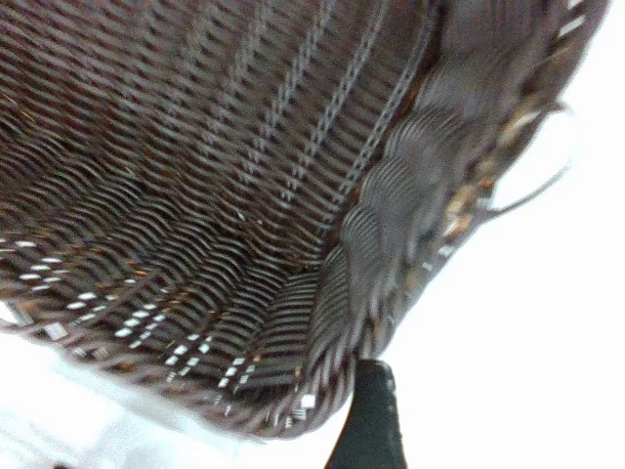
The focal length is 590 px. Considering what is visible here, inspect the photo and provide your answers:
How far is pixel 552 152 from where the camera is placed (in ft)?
1.019

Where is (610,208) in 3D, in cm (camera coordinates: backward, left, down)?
(-31.5, -15.9, -1.6)

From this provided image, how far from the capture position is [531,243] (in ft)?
1.073

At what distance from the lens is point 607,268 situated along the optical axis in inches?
12.78

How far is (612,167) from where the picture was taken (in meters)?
0.308

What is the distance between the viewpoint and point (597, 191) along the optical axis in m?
0.313

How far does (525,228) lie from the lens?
325 millimetres

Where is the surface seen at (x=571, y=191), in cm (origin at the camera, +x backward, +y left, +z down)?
(-31.5, -13.9, -2.6)

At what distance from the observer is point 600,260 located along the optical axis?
0.324 meters

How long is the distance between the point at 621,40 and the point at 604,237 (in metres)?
0.100

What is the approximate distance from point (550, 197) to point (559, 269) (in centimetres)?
4.1

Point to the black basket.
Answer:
(244, 195)

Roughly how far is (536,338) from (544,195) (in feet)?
0.276

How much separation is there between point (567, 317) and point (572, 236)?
47mm

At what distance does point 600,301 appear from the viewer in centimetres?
33.1
